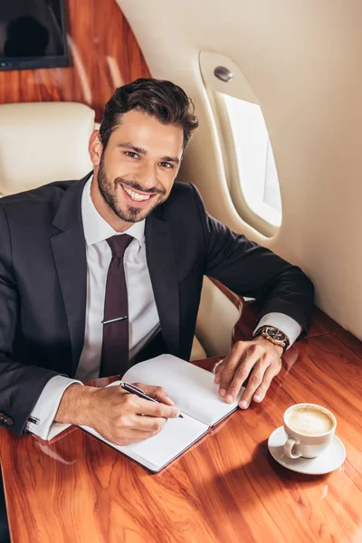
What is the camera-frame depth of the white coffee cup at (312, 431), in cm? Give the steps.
Edges: (309, 403), (309, 458)
Actual size across the view ≈ 11.6 cm
Size in the image = 458 − 403 = 55 px
Focal length ≈ 630 px
Depth = focal length × actual size / size in the image = 630 × 11.6 / 55 = 132.9 cm
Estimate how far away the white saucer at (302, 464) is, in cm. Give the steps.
Edges: (267, 445), (345, 458)
Actual size across the view ≈ 16.7 cm
Size in the image = √((345 − 267)² + (458 − 445)²) = 79 px
Depth = focal length × actual size / size in the image = 630 × 16.7 / 79 = 133.2 cm
